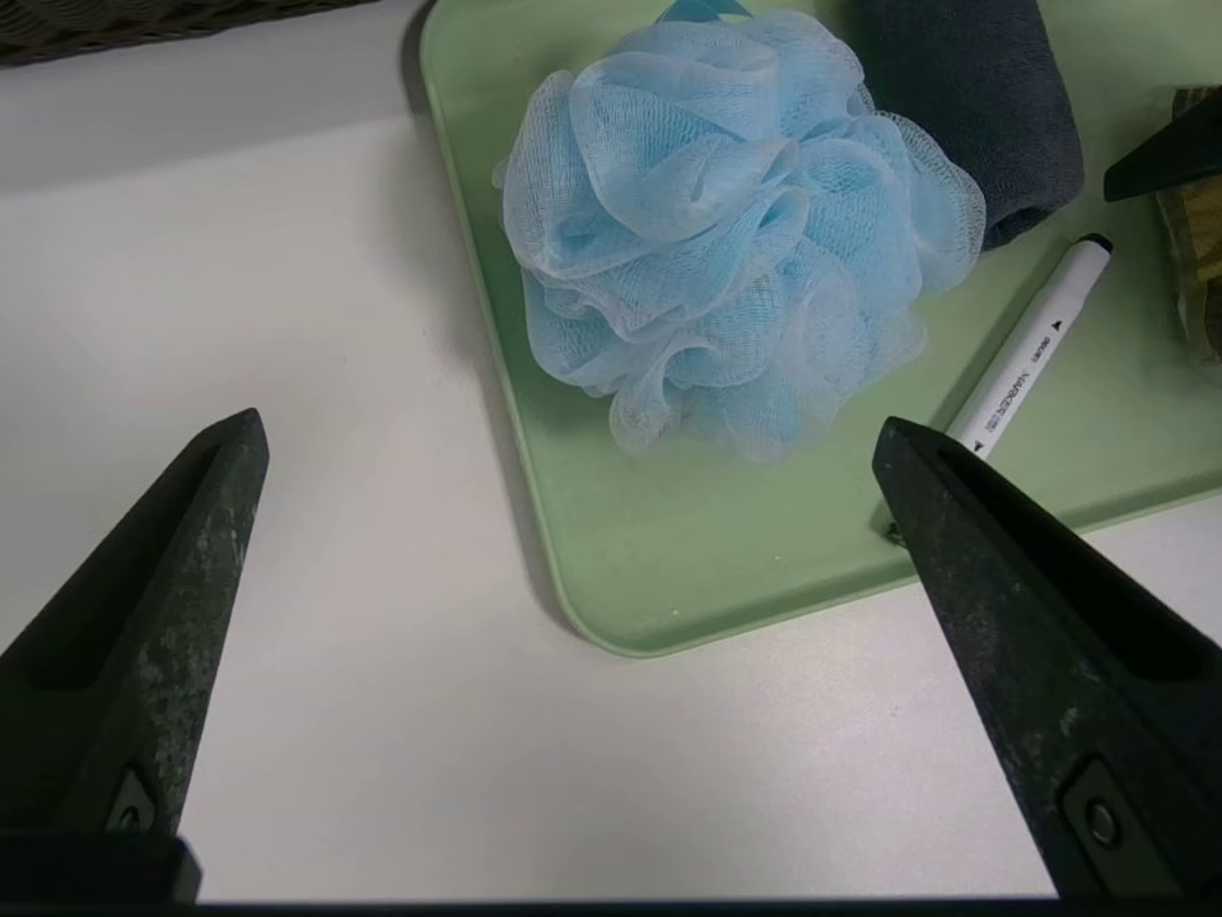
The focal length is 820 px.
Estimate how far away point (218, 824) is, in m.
0.292
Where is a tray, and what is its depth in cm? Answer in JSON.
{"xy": [710, 561], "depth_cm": 31.6}
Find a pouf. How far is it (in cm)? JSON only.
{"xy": [723, 228], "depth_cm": 21.3}
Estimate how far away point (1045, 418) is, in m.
0.337
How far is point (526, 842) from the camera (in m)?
0.302
